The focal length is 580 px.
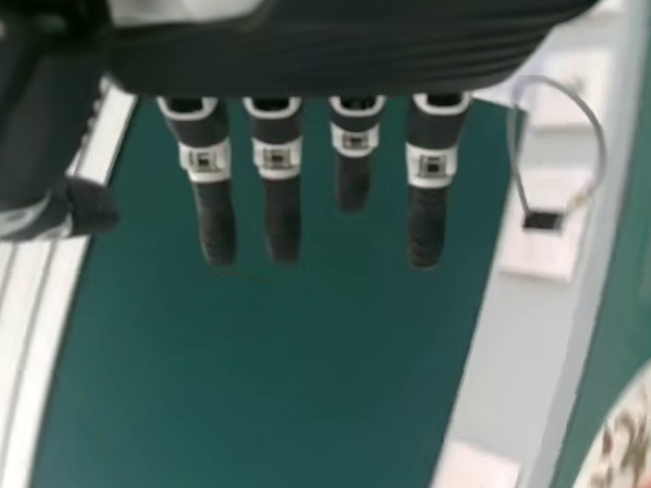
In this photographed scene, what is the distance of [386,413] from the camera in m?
0.59

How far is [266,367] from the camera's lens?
62.6 centimetres

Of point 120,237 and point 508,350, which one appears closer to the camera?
point 508,350

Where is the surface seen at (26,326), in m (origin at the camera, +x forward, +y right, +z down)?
(0.710, -0.399, 0.110)

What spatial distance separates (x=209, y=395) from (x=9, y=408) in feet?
1.02

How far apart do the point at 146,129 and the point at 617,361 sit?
1.923ft

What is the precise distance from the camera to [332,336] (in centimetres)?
61.6

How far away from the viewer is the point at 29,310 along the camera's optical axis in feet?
2.34

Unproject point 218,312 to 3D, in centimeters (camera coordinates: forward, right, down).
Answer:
(65.0, -12.2, 7.8)

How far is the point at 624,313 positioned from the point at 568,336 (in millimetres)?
72

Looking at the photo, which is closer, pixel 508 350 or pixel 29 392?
pixel 508 350

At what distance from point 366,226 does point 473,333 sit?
163 millimetres

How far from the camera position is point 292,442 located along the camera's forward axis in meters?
0.60

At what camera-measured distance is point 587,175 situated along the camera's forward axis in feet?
1.69

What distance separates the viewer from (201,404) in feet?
2.09

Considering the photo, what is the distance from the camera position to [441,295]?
0.60 meters

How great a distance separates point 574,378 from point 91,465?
0.57 meters

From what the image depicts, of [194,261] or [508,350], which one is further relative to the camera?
[194,261]

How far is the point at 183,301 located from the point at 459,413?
1.098ft

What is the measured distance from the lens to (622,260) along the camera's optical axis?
0.47 m

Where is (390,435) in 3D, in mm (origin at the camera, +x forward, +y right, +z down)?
(582, 69, 199)
